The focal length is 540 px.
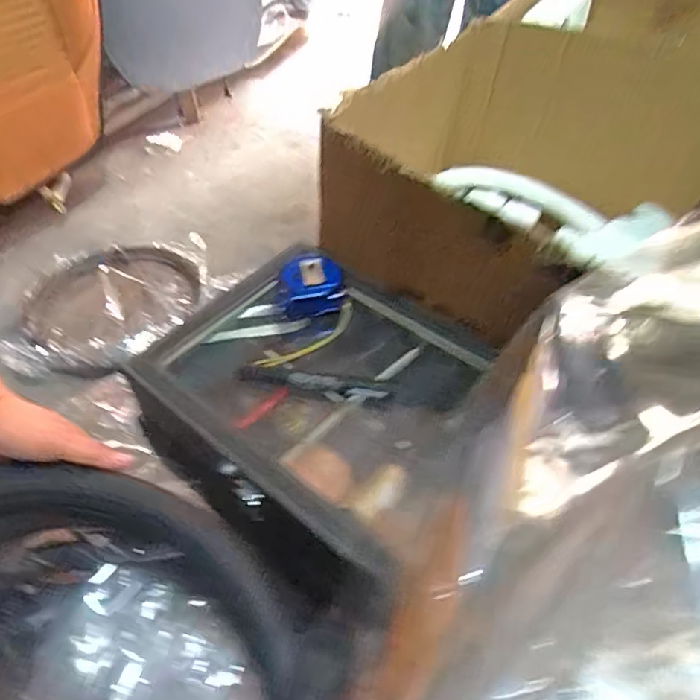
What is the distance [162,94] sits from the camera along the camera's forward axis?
158.3cm

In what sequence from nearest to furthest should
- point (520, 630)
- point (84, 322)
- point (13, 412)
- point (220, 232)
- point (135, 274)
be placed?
point (13, 412) < point (520, 630) < point (84, 322) < point (135, 274) < point (220, 232)

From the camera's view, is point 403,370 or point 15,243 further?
point 15,243

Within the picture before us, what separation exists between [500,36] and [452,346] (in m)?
0.464

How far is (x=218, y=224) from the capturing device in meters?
1.484

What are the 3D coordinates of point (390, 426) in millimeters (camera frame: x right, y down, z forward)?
(37, 71, 500)

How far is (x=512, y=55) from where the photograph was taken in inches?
30.64

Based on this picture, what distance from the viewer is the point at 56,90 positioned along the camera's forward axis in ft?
4.058

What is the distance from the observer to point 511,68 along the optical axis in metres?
0.807

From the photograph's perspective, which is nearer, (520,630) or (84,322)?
(520,630)

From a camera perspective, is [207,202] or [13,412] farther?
[207,202]

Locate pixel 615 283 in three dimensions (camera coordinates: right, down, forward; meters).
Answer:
(0.182, -0.045, 0.391)

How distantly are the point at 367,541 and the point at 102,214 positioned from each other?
1.372 m

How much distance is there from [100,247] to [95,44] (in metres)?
0.445

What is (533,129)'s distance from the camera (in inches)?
38.37

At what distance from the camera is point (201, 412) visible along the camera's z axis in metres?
0.451

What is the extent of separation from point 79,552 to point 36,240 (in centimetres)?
114.6

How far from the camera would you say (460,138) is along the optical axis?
3.346 ft

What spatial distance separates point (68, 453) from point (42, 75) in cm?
119.1

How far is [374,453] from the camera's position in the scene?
0.484m

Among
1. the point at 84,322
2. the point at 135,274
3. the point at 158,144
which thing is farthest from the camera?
the point at 158,144

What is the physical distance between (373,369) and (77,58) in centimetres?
113.5

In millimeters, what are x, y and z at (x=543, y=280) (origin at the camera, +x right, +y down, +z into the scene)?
(155, -55, 455)
